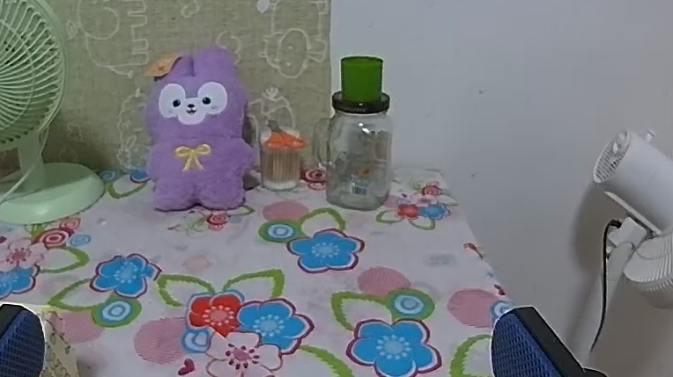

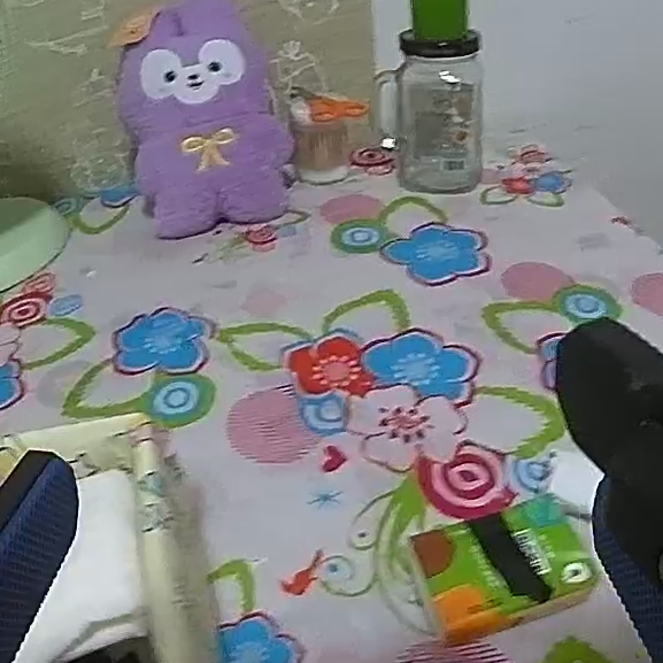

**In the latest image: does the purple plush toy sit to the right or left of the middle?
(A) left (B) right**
A

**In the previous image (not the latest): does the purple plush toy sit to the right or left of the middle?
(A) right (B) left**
B

